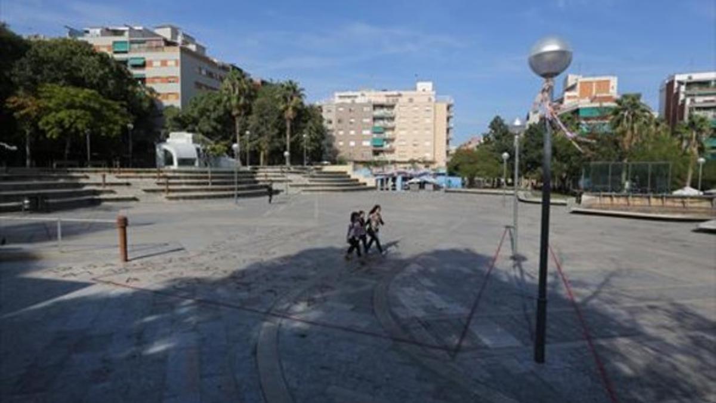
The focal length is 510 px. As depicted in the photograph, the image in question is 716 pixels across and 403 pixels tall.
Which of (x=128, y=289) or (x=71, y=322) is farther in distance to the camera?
(x=128, y=289)

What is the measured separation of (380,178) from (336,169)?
32.6ft

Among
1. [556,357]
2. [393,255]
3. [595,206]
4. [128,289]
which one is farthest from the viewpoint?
[595,206]

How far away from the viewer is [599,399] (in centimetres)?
512

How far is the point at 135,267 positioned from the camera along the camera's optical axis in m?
11.1

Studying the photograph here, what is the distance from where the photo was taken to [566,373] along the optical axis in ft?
18.8

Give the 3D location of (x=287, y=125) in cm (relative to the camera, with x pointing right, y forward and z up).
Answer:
(-895, 6475, 967)

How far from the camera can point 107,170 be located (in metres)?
33.3

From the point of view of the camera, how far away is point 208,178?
3644cm

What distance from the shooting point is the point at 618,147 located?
157ft

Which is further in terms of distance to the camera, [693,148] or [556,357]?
[693,148]

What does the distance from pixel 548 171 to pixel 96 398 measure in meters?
5.31

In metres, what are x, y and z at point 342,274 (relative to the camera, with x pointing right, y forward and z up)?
(-0.32, 10.69, -1.55)

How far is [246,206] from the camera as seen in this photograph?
95.1ft

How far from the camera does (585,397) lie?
5148 millimetres

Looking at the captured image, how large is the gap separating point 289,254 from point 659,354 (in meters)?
8.67

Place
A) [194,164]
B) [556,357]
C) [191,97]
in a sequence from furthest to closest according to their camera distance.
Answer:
1. [191,97]
2. [194,164]
3. [556,357]

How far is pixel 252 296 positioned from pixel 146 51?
243 feet

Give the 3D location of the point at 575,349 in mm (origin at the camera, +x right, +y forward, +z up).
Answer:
(2798, 6527, -1904)

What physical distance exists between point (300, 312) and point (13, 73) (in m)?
48.3

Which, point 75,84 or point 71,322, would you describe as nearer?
point 71,322

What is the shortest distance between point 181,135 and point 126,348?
48001 mm

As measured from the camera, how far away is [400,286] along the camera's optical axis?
9781mm
